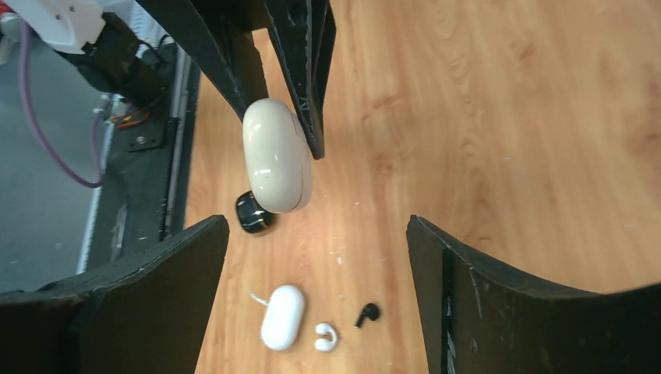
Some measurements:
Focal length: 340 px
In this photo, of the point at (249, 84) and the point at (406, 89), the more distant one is the point at (406, 89).
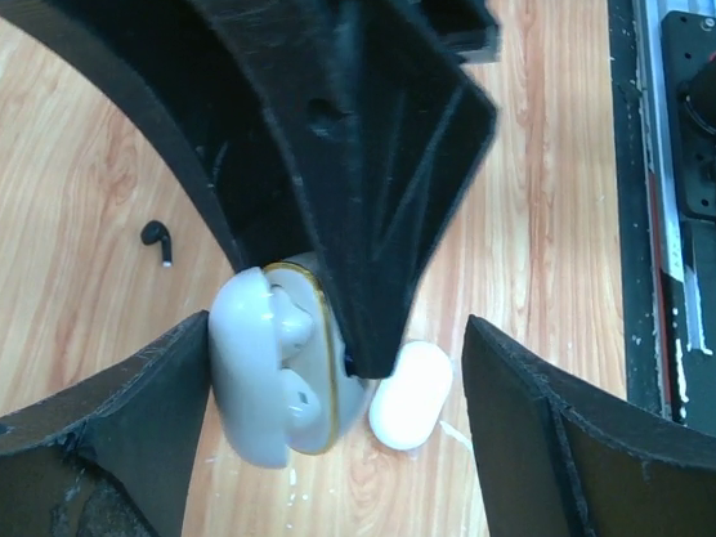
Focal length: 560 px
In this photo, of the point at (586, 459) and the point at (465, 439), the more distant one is the point at (465, 439).
